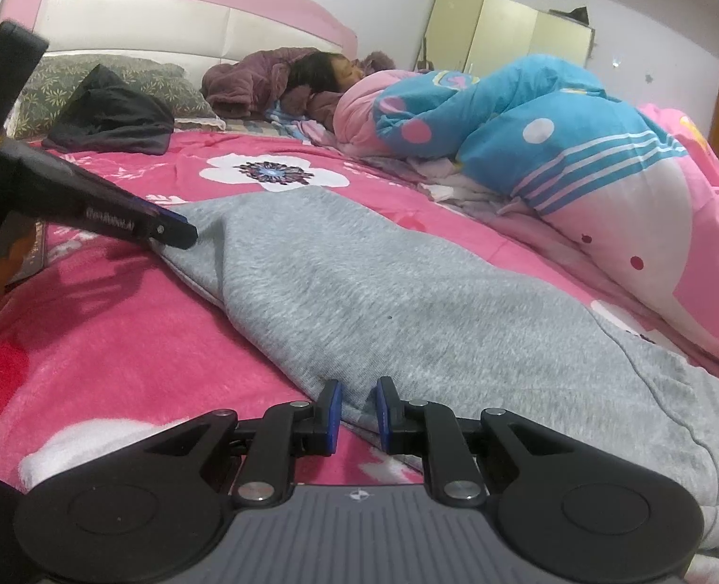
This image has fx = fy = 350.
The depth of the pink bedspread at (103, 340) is 14.4 cm.
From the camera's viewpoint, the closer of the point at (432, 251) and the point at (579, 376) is the point at (579, 376).
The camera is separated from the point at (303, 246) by 23.0 cm.
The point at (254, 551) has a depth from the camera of 4.0 cm.
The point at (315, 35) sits 119.3 cm from the camera.
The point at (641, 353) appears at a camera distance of 22.1 cm.
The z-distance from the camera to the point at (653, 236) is 33.7 cm.
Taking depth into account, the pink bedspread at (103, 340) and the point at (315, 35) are 153.2 cm apart.
